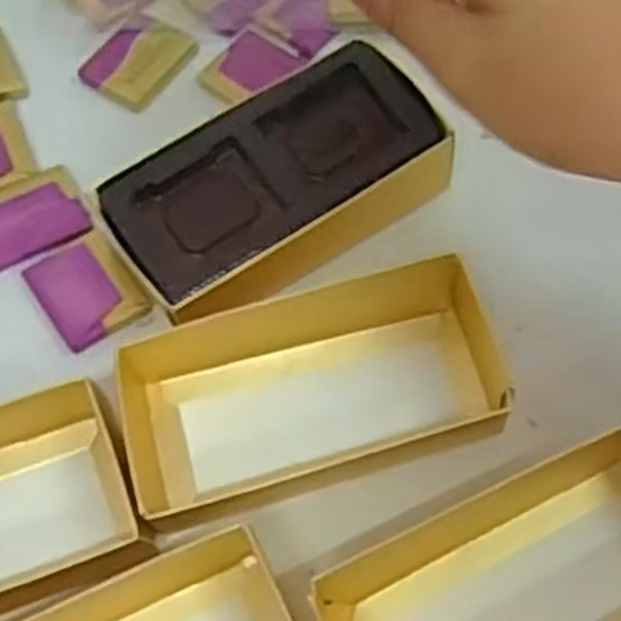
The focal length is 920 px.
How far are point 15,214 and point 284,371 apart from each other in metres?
0.12

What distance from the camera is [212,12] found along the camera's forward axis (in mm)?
405

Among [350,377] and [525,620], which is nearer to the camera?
[525,620]

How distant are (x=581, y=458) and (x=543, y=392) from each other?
46 mm

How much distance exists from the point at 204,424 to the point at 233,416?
10 mm

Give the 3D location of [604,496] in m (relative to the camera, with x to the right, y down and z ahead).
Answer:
(0.095, 0.060, 0.285)

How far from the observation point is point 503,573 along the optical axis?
0.28 m

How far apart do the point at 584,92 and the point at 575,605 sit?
0.504 ft

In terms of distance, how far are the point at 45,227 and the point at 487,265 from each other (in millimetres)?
164

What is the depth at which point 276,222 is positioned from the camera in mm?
322

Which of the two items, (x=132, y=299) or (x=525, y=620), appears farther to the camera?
(x=132, y=299)

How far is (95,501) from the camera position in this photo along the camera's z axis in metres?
0.31

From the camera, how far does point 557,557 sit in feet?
0.91

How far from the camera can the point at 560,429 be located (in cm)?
30.0

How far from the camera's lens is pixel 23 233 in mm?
359

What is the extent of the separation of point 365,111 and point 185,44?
10.3 centimetres

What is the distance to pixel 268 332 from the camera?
1.079ft

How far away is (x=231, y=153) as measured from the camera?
326 mm

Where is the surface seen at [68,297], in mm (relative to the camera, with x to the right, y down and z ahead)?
(-85, -3, 341)

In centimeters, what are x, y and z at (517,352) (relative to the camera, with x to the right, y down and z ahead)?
(7.4, 1.5, 32.4)
